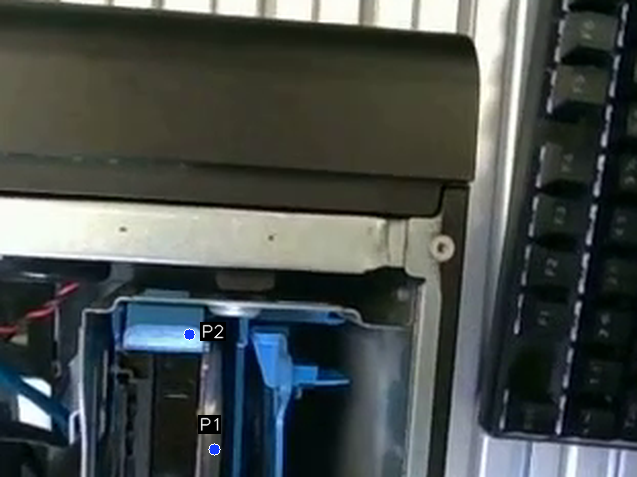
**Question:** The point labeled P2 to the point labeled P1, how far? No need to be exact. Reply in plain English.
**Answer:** Best guess: 32 millimeters.

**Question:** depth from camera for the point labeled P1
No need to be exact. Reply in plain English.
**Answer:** 176 millimeters or so.

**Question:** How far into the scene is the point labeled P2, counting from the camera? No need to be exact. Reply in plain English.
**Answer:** I'd estimate 161 millimeters.

